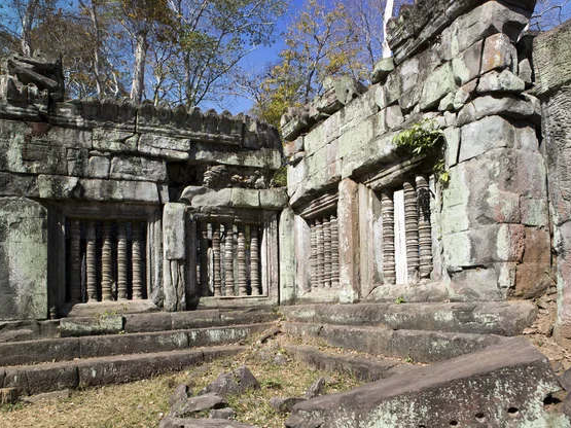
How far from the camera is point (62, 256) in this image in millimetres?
7004

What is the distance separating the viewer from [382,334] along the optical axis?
518 centimetres

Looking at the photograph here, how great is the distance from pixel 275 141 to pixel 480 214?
4.63m

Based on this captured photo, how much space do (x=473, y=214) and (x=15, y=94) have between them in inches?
218

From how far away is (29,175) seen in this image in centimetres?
678

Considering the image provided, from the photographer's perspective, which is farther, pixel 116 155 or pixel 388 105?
pixel 116 155

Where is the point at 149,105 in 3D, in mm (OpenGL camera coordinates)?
(-1828, 1461, -7496)

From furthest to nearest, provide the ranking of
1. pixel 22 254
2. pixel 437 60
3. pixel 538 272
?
pixel 22 254, pixel 437 60, pixel 538 272

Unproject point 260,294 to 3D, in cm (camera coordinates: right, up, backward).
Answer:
(-36, -118, -810)

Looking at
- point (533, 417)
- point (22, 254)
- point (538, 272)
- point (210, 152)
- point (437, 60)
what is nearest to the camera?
point (533, 417)

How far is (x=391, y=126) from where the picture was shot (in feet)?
18.9

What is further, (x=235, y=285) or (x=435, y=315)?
(x=235, y=285)

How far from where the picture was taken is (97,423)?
4.67 metres

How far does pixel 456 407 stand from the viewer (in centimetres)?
292

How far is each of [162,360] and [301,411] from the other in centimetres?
339

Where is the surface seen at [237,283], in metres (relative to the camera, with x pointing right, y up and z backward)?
(-0.69, -1.00, -7.99)

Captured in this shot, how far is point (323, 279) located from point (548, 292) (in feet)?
12.1

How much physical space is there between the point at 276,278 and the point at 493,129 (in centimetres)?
451

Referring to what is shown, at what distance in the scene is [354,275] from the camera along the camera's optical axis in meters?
6.29

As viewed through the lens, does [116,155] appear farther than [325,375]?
Yes

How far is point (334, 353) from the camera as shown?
5.70 meters

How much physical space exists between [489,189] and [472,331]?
109 cm

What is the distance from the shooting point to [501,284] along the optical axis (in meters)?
4.11
